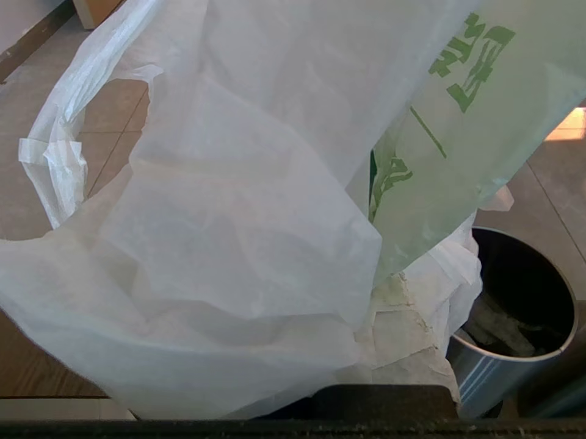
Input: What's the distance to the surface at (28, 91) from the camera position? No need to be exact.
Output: It's about 147 cm away.
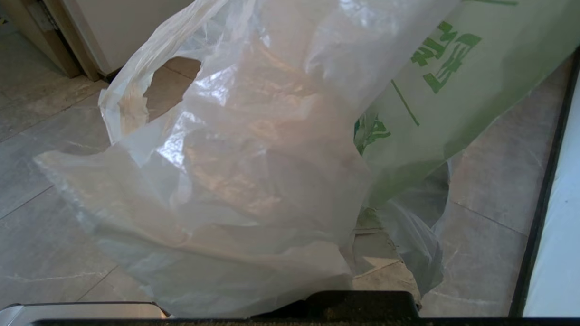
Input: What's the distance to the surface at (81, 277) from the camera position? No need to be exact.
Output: It's about 76 cm away.
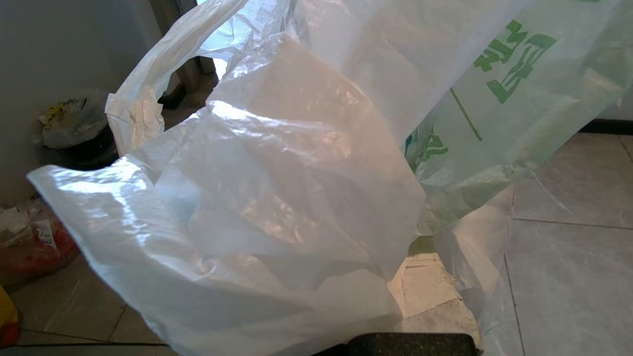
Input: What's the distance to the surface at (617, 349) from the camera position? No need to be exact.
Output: It's about 67 cm away.
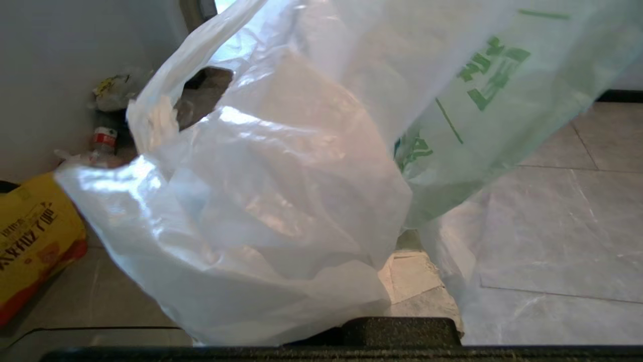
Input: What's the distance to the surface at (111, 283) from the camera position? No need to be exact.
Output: It's about 80 cm away.
